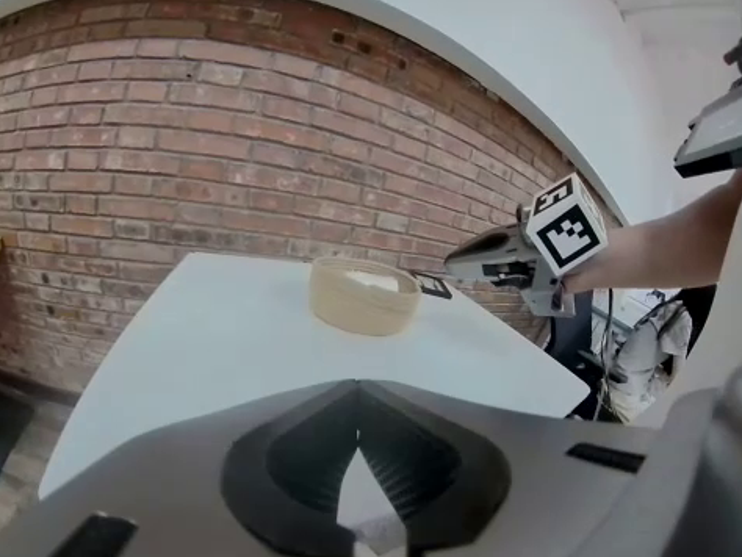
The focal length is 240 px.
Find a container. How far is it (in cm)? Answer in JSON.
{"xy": [362, 302], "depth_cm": 38.3}
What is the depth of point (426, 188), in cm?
72.9
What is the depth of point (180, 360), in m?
0.243
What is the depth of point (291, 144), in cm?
55.0
